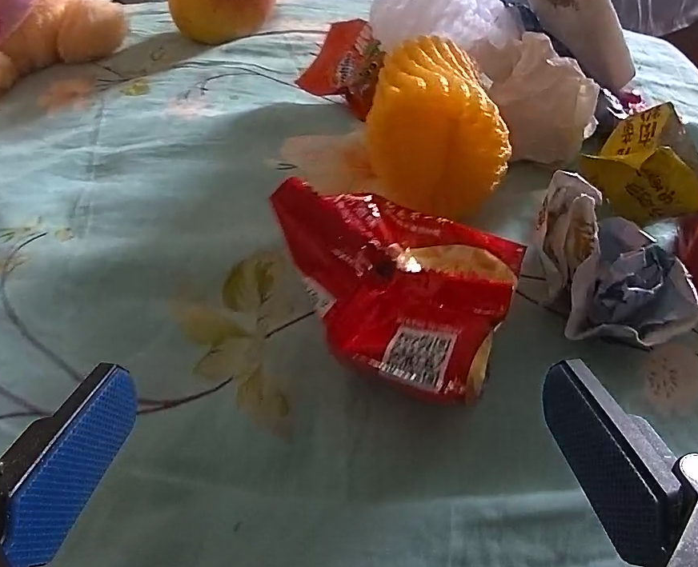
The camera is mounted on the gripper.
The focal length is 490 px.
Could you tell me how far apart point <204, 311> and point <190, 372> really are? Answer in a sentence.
I'd say 26 mm.

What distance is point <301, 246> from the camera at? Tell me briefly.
About 133 mm from the camera.

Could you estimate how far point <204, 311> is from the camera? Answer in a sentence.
That's 177 mm.

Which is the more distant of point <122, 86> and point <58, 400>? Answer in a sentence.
That would be point <122, 86>.

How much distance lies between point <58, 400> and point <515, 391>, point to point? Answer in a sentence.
It's about 155 mm.

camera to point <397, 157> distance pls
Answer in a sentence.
I'd estimate 182 mm.

